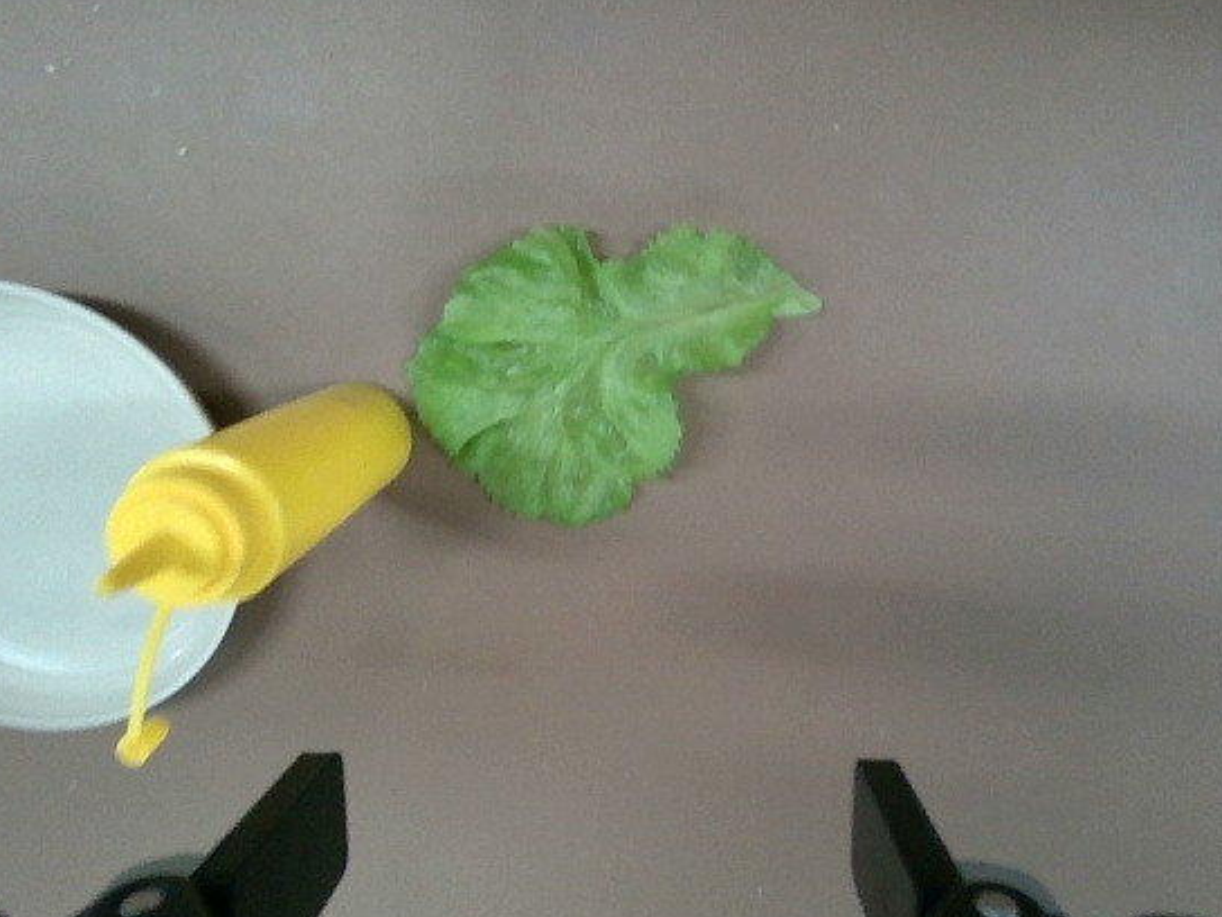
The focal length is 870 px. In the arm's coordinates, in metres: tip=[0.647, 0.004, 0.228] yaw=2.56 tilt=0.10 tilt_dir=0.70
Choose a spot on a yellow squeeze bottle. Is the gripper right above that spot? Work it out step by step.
Yellow squeeze bottle: pixel (212, 520)
Spot straight below the gripper: (648, 490)
Error right in the picture ~ -0.112 m
Error up in the picture ~ 0.030 m, after correcting for the viewing angle (in raw pixels, the point is below the landing spot)
Picture right, in the arm's axes = (cos(yaw), sin(yaw)) = (cos(2.56), sin(2.56)) = (-0.836, 0.549)
Picture up, in the arm's axes = (-sin(yaw), cos(yaw)) = (-0.549, -0.836)
Move = error right * picture right + error up * picture up = -0.112 * (-0.836, 0.549) + 0.030 * (-0.549, -0.836) = (0.077, -0.087) m
Target = tip + move = (0.647, 0.004) + (0.077, -0.087) = (0.724, -0.083) m
Distance to move = sqrt(0.077**2 + (-0.087)**2) = 0.116 m
Lined up (within 0.02 m)? 0.116 >= 0.02, so no
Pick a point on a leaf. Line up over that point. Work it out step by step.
Leaf: pixel (560, 347)
Spot straight below the gripper: (648, 490)
Error right in the picture ~ -0.034 m
Error up in the picture ~ 0.064 m
Picture right, in the arm's axes = (cos(yaw), sin(yaw)) = (cos(2.56), sin(2.56)) = (-0.836, 0.549)
Picture up, in the arm's axes = (-sin(yaw), cos(yaw)) = (-0.549, -0.836)
Move = error right * picture right + error up * picture up = -0.034 * (-0.836, 0.549) + 0.064 * (-0.549, -0.836) = (-0.007, -0.072) m
Target = tip + move = (0.647, 0.004) + (-0.007, -0.072) = (0.640, -0.068) m
Distance to move = sqrt((-0.007)**2 + (-0.072)**2) = 0.072 m
Already lined up (within 0.02 m)? 0.072 >= 0.02, so no
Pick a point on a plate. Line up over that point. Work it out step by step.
Plate: pixel (57, 403)
Spot straight below the gripper: (648, 490)
Error right in the picture ~ -0.257 m
Error up in the picture ~ 0.043 m
Picture right, in the arm's axes = (cos(yaw), sin(yaw)) = (cos(2.56), sin(2.56)) = (-0.836, 0.549)
Picture up, in the arm's axes = (-sin(yaw), cos(yaw)) = (-0.549, -0.836)
Move = error right * picture right + error up * picture up = -0.257 * (-0.836, 0.549) + 0.043 * (-0.549, -0.836) = (0.191, -0.177) m
Target = tip + move = (0.647, 0.004) + (0.191, -0.177) = (0.838, -0.173) m
Distance to move = sqrt(0.191**2 + (-0.177)**2) = 0.260 m
Already lined up (within 0.02 m)? 0.260 >= 0.02, so no
